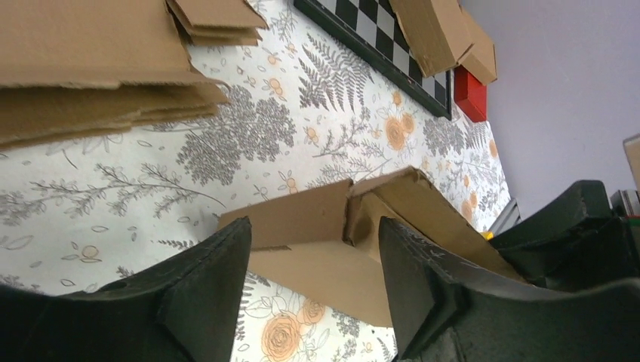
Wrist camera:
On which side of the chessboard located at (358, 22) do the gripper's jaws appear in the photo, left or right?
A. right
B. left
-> B
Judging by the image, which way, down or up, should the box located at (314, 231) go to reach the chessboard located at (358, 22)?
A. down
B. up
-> B
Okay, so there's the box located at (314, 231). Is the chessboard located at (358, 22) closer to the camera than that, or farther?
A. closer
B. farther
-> B
